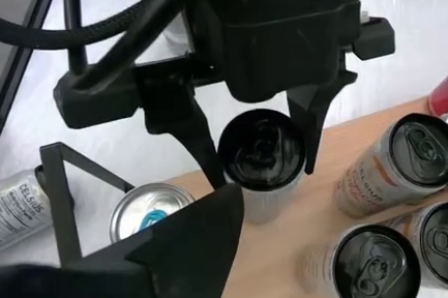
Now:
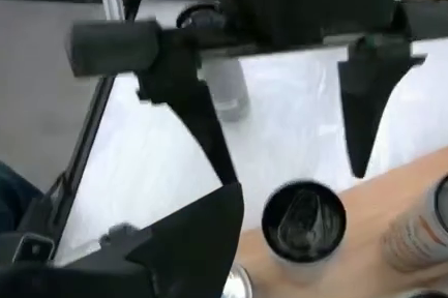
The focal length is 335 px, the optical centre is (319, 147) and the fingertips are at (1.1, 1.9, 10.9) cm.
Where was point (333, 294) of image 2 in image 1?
[285, 234]
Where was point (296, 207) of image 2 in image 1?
[255, 138]
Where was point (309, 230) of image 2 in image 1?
[268, 159]
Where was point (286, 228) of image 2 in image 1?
[243, 156]
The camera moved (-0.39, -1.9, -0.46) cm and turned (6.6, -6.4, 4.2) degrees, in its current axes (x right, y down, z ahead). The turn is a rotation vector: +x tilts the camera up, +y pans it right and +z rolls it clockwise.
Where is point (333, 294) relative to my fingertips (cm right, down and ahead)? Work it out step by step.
In image 1: (285, 234)
Lens distortion: small
Corrected for the turn = (285, 234) rotated by (-6.6, 6.4, -4.2) degrees = (330, 277)
Disparity in y = 277 − 294 = -17 px
Pixels from centre = 277 − 147 = 130 px
Depth = (focal length × move down − pixels from centre × move ahead) / disparity = (335 × (-1.9) − 130 × (-0.46)) / (-17) = (-636.5 − (-59.8)) / (-17) = -576.7 / (-17) = 33.9 cm
Right of the camera = (x − centre x) × depth / focal length = (333 − 319) × 33.9 / 335 = 1.4 cm
Down from the camera = (y − centre y) × depth / focal length = (294 − 147) × 33.9 / 335 = 14.9 cm
Offset = (right, down, depth) − fingertips = (1.4, 14.9, 33.9) − (1.1, 1.9, 10.9) = (0.3, 13.0, 23.0) cm
Between the fingers? no
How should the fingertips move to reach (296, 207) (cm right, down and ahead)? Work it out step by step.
In image 1: (255, 138)
Lens distortion: small
Corrected for the turn = (255, 138) rotated by (-6.6, 6.4, -4.2) degrees = (294, 180)
Disparity in y = 180 − 207 = -27 px
Pixels from centre = 180 − 147 = 33 px
Depth = (focal length × move down − pixels from centre × move ahead) / disparity = (335 × (-1.9) − 33 × (-0.46)) / (-27) = (-636.5 − (-15.18)) / (-27) = -621.32 / (-27) = 23.0 cm
Right of the camera = (x − centre x) × depth / focal length = (296 − 319) × 23.0 / 335 = -1.6 cm
Down from the camera = (y − centre y) × depth / focal length = (207 − 147) × 23.0 / 335 = 4.1 cm
Offset = (right, down, depth) − fingertips = (-1.6, 4.1, 23.0) − (1.1, 1.9, 10.9) = (-2.7, 2.2, 12.1) cm
Between the fingers? no
